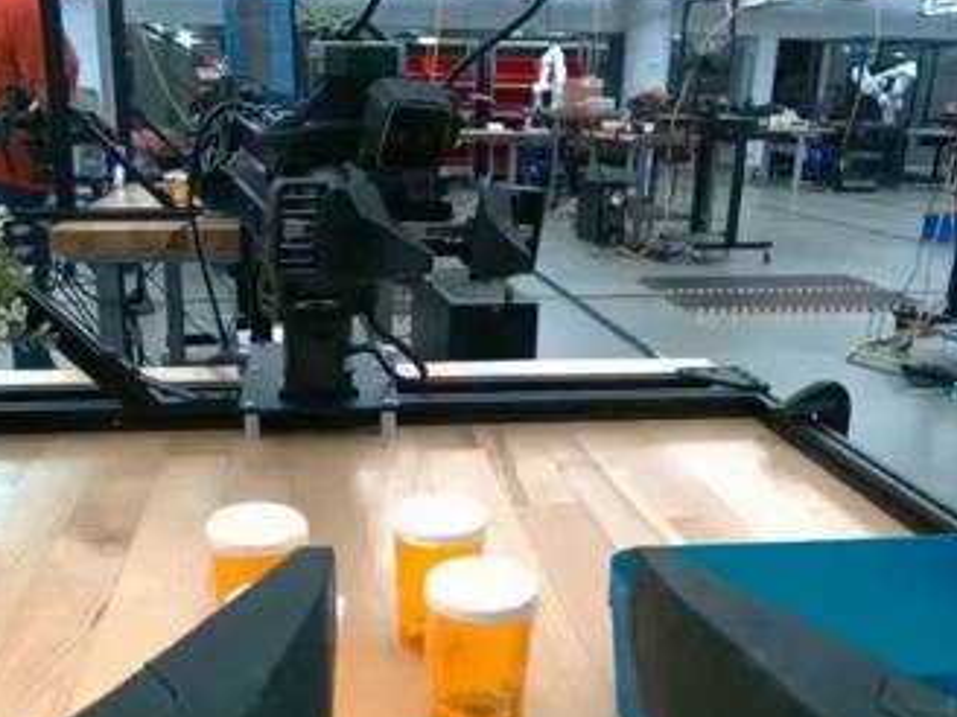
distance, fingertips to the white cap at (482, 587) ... 27.3 cm
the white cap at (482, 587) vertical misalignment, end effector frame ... 13.1 cm down
